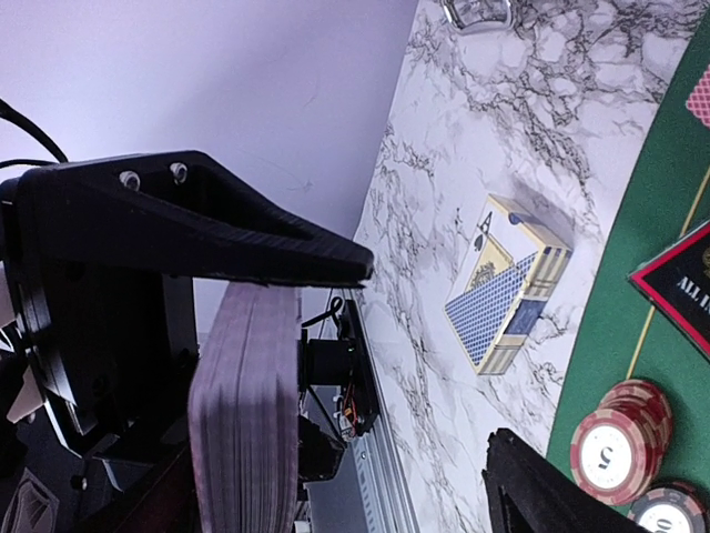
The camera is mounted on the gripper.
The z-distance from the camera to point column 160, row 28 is 40.2 cm.
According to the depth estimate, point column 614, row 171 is 14.7 cm from the camera.
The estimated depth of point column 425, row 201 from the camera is 35.5 cm.
